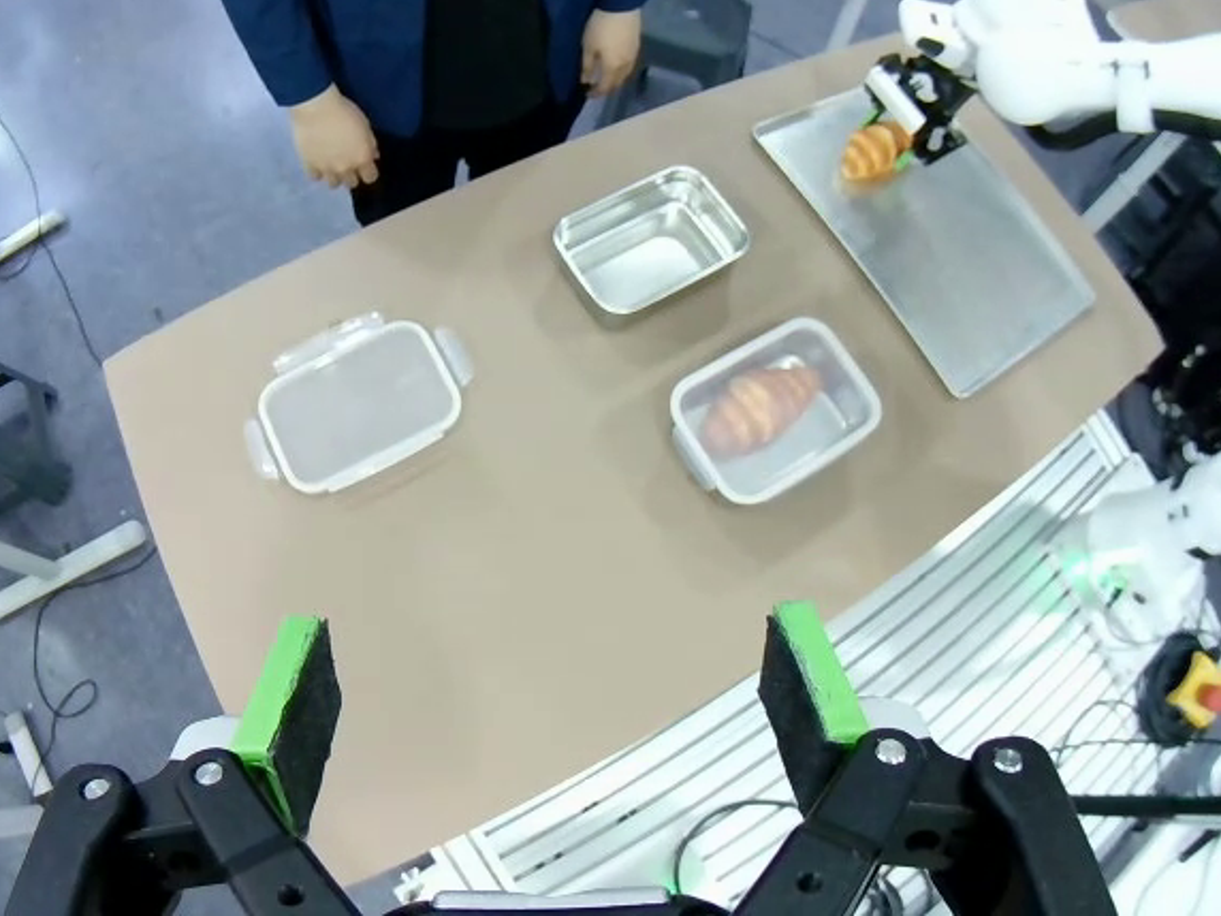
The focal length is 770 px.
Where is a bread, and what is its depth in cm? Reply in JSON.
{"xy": [760, 404], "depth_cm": 72.0}
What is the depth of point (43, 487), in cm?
151.0
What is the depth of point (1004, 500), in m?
0.88
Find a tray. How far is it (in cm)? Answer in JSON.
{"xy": [950, 244], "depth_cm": 84.6}
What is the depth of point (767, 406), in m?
0.72
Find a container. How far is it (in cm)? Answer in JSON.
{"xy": [842, 415], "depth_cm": 75.1}
